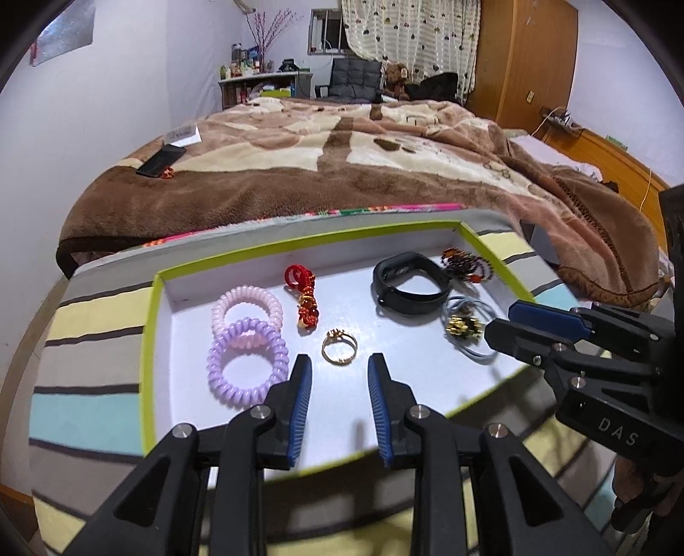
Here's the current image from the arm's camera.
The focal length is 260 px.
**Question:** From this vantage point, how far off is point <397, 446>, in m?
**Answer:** 0.067

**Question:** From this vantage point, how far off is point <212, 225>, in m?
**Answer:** 0.399

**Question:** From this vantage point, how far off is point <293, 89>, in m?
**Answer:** 1.656

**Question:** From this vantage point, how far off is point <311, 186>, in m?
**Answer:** 0.438

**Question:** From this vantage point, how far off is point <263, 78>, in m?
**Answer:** 1.663

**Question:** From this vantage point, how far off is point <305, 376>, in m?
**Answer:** 0.104

